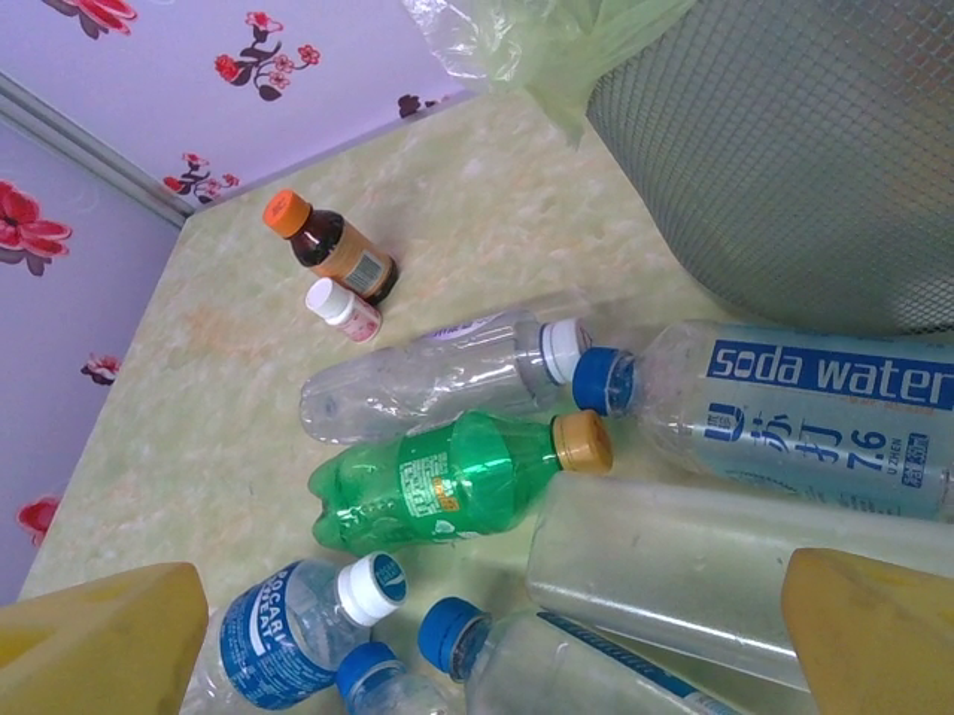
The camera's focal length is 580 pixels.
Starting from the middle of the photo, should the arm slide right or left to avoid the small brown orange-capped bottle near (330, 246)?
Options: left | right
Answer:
right
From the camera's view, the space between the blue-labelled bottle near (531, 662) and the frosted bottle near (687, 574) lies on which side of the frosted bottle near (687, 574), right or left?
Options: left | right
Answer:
left
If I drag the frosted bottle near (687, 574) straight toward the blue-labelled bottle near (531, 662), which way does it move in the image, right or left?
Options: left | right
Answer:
left
